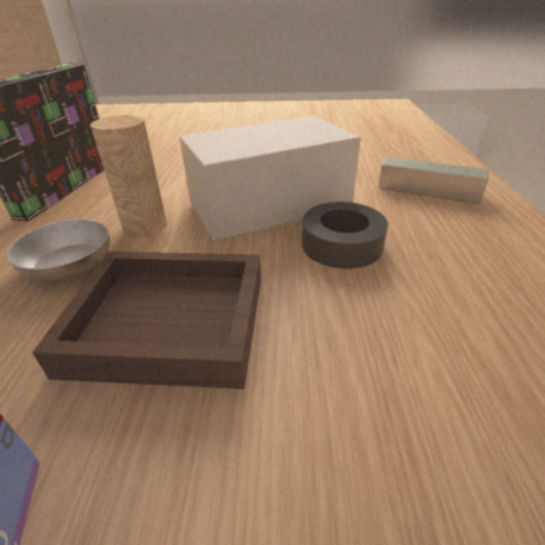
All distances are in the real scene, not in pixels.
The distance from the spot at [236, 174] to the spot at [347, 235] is 8.2 cm.
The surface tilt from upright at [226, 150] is 90°.
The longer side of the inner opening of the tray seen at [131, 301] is 7.7 cm.
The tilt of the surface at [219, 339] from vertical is 90°.
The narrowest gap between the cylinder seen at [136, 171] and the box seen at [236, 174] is 2.4 cm.
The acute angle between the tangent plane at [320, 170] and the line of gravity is 0°.
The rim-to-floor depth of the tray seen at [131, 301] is 1.2 cm.
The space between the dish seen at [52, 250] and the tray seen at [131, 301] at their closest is 0.9 cm.
